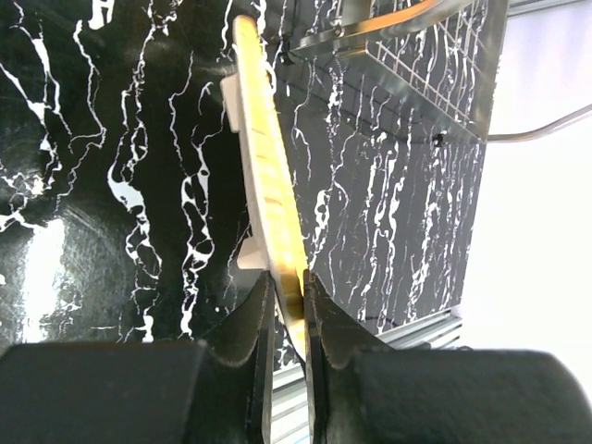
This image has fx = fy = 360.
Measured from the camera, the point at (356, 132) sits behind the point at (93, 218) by 20.3 cm.
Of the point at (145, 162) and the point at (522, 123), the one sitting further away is the point at (522, 123).
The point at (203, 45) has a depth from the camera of 27.5 cm.
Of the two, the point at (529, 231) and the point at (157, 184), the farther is the point at (529, 231).
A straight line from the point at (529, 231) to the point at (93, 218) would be 83.5 cm long.
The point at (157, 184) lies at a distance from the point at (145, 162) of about 1.8 cm.
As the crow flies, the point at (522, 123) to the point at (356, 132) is 56.4 cm.
